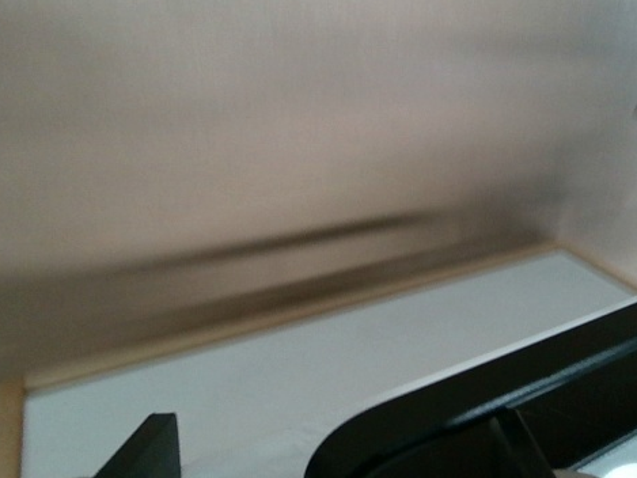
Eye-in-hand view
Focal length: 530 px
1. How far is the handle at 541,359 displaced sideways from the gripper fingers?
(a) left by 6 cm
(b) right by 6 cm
(b) right by 6 cm
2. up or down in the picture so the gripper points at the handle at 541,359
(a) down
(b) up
(b) up
